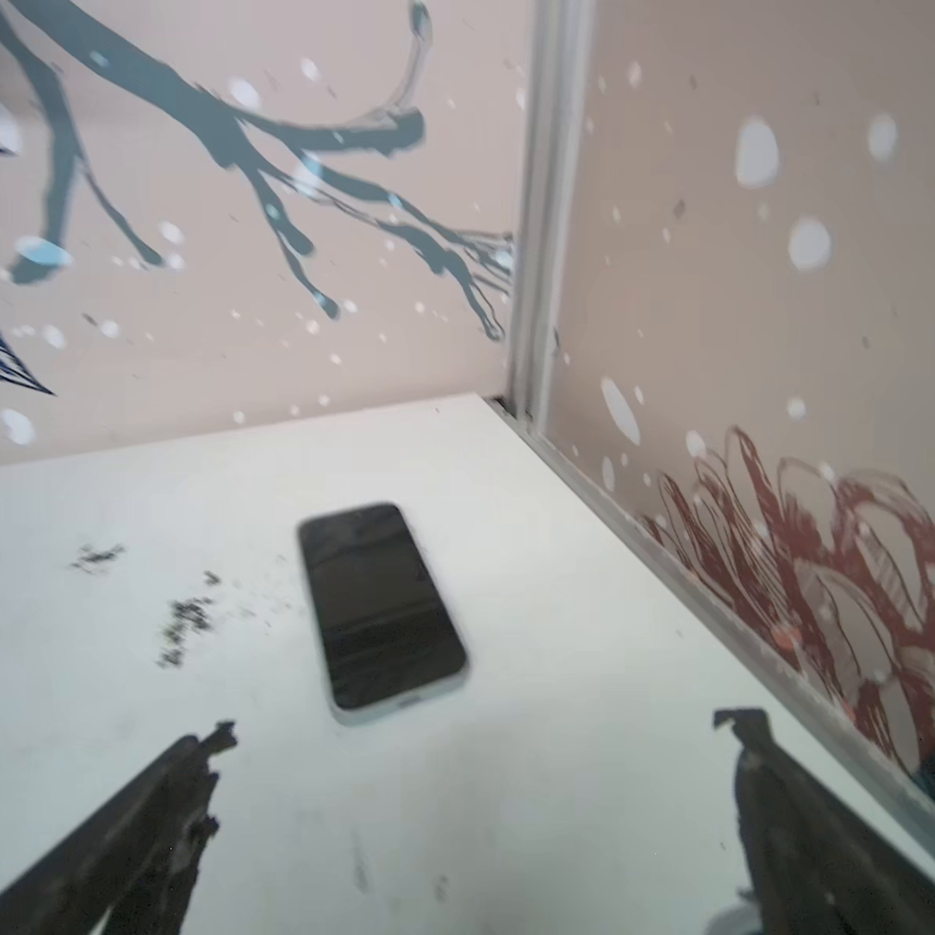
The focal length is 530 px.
(1) Along the gripper's forward direction, how far do the fingertips have left to the phone?
A: 14.4 cm
B: 8.9 cm
C: 5.5 cm
D: 3.4 cm
Solution: A: 14.4 cm
(2) quick check: the phone left or right of the tool tip
A: right
B: left
Solution: B: left
